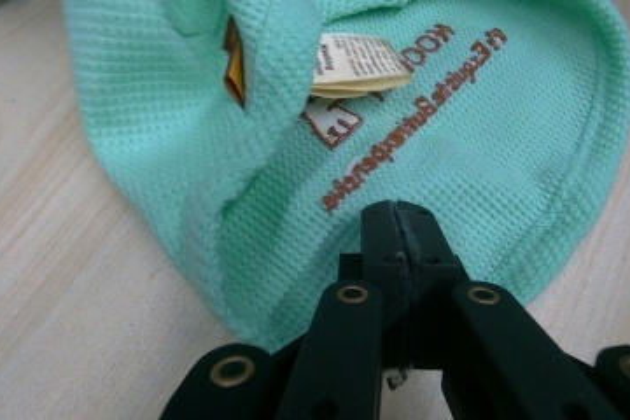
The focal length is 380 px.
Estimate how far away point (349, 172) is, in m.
0.102
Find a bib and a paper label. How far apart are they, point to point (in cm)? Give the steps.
Bib: pixel (478, 132), depth ≈ 12.8 cm
Paper label: pixel (357, 70), depth ≈ 11.5 cm
Difference in the image plane ≈ 4.4 cm
Depth difference = 12.8 − 11.5 = 1.3 cm
Distance = √(difference in the image plane² + depth difference²) = √(4.4² + 1.3²) = 4.6 cm
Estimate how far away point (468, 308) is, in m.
0.064
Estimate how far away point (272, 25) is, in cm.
8.1
